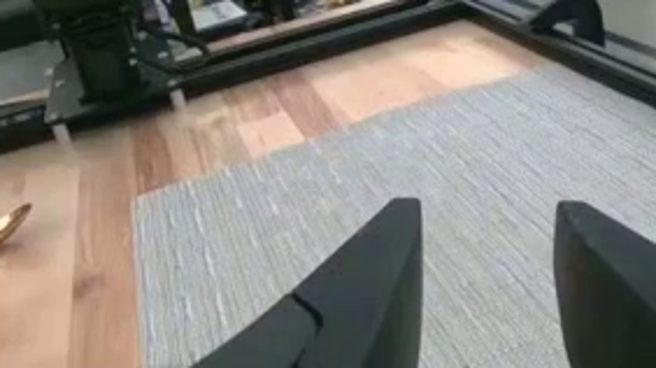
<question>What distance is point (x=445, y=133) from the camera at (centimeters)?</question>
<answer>Depth: 53.1 centimeters.</answer>
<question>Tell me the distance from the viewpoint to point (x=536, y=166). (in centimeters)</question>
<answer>I'd say 46.6 centimeters.</answer>
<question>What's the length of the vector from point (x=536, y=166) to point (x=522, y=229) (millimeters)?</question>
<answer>I'd say 66 millimeters.</answer>
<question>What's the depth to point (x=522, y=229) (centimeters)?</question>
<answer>Maybe 41.6 centimeters.</answer>
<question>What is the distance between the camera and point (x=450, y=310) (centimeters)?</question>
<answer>The camera is 37.3 centimeters from point (x=450, y=310).</answer>
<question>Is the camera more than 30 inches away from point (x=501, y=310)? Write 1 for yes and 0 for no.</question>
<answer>0</answer>
